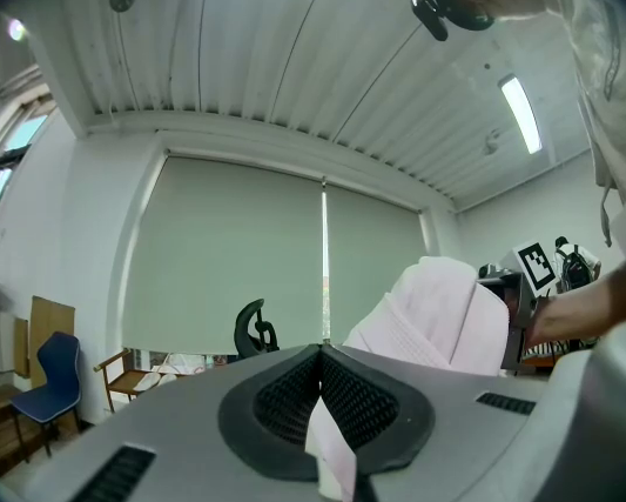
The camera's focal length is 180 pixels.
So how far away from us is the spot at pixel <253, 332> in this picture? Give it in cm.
I'd say 135 cm.

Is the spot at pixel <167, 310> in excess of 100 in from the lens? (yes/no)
No.

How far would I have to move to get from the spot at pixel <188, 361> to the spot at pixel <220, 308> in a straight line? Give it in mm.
Close to 546 mm.

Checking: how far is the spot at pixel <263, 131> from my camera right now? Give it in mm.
1641 mm or so.

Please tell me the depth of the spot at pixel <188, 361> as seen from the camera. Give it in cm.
Maybe 115 cm.

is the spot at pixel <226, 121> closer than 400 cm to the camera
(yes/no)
Yes.

